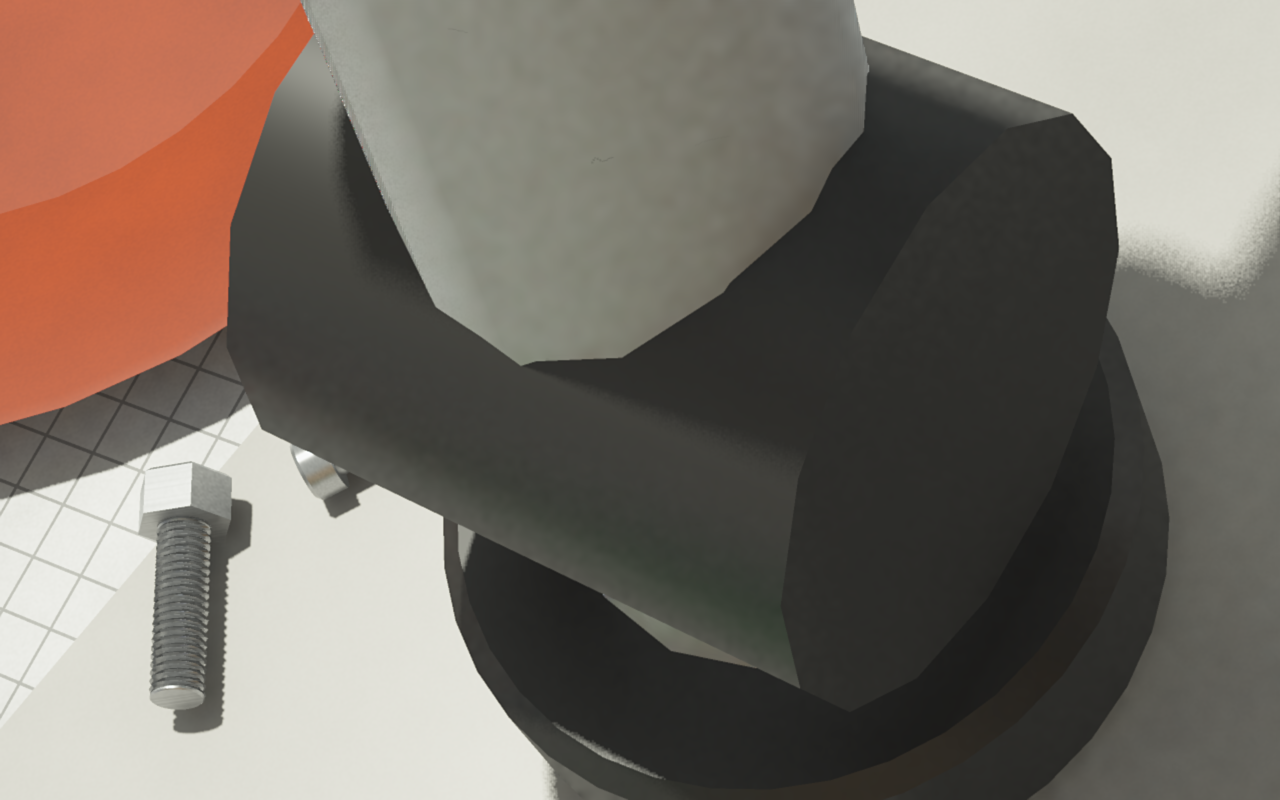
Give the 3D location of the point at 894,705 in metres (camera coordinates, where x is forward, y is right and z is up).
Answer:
(0.512, 0.039, -0.047)

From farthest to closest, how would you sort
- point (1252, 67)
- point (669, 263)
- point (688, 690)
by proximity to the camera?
point (1252, 67) > point (688, 690) > point (669, 263)

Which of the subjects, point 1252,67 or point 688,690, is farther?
point 1252,67

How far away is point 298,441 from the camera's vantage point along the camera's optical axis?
1.615ft

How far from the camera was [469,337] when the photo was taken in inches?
17.81

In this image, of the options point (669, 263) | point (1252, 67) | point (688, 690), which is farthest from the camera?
point (1252, 67)

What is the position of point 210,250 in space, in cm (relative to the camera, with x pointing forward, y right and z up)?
(61.6, -8.0, 2.8)

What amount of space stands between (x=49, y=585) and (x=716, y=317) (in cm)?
21.7

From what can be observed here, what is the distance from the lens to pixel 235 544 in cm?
60.2

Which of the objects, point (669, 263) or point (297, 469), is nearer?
point (669, 263)

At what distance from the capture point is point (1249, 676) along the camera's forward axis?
1.756ft

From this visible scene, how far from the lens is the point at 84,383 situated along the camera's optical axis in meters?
0.605

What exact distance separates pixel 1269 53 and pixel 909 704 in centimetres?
14.9

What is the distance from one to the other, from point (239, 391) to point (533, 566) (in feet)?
0.326

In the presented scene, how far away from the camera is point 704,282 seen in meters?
0.431

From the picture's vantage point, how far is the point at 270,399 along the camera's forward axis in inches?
19.16

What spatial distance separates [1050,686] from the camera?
510 mm

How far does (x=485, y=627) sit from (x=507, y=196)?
0.138 meters

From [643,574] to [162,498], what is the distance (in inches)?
6.35

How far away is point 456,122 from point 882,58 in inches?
3.20

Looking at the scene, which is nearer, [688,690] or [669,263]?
[669,263]

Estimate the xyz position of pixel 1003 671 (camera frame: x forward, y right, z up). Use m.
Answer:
(0.510, 0.056, -0.042)

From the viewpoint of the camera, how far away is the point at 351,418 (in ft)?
1.557
